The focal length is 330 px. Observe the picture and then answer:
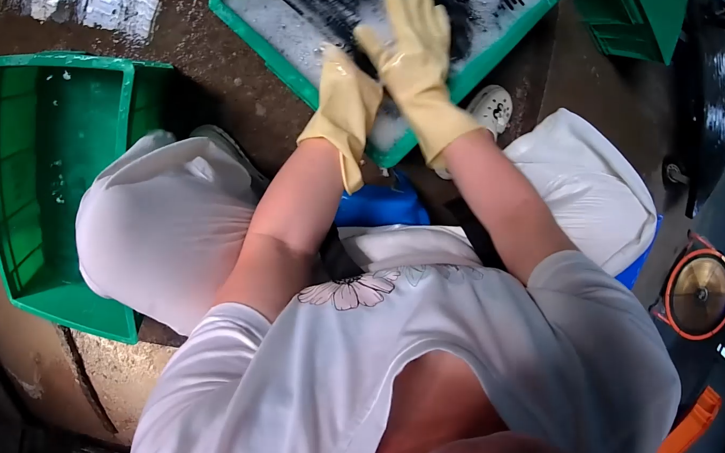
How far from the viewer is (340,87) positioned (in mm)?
375

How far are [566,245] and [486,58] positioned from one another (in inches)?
12.81

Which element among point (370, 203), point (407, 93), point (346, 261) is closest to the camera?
point (346, 261)

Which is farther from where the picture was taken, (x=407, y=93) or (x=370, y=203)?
(x=370, y=203)

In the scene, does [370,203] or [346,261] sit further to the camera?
[370,203]

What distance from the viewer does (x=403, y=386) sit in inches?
8.15

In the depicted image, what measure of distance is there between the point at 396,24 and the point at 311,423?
449mm

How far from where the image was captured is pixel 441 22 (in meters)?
0.412

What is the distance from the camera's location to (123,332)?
484 mm

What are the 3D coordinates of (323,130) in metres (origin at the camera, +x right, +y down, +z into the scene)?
(-0.042, -0.105, 0.346)

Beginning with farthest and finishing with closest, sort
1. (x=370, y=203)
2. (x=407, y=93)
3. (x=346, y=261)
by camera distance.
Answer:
(x=370, y=203), (x=407, y=93), (x=346, y=261)

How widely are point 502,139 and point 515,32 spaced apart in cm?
33.3

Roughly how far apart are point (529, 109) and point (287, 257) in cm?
69.4

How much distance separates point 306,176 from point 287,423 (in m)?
0.239

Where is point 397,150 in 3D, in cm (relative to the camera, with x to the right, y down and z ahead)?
(5.2, -11.1, 47.5)

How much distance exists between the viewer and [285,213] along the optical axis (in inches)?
12.56

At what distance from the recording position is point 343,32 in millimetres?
383

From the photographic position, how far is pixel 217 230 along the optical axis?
0.956 feet

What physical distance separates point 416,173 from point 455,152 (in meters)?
0.311

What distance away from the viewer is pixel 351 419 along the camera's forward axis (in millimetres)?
169

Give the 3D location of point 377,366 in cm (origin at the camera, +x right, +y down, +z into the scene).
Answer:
(1.0, 9.1, 20.1)

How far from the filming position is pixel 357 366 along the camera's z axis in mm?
199
